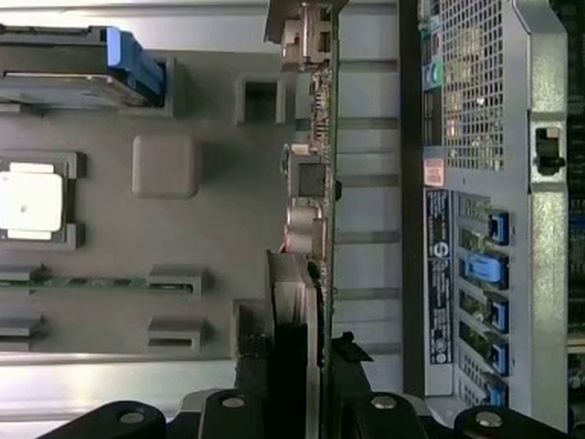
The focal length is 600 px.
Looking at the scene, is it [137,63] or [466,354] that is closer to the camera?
[137,63]

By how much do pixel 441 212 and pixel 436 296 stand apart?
0.057 m

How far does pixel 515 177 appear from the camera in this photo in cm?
26.9

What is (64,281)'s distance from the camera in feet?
1.290

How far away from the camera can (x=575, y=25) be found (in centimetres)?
40.0

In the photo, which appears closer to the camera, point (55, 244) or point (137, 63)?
point (137, 63)

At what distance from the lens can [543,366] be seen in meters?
0.265

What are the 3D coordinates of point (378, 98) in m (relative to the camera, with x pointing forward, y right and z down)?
(0.416, 0.060, -0.085)

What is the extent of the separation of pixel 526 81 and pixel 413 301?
0.199m

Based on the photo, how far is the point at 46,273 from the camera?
1.323 feet

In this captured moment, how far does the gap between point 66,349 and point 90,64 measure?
0.770 feet

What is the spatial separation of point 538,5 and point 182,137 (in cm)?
16.9

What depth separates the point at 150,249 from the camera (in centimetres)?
41.2

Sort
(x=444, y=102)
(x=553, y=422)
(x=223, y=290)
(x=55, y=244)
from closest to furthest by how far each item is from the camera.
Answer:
(x=553, y=422) < (x=444, y=102) < (x=55, y=244) < (x=223, y=290)

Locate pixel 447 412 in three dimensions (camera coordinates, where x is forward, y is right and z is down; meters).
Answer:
(0.415, 0.103, 0.128)

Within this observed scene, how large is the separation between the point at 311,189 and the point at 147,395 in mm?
326

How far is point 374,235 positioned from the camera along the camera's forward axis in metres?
0.427

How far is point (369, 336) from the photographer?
43.4 centimetres

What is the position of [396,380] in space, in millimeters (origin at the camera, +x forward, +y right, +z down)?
(434, 73, 112)

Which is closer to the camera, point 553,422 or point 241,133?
point 553,422

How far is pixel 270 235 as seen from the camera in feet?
1.373

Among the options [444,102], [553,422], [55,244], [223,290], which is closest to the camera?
[553,422]

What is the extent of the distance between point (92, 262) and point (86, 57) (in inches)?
7.61
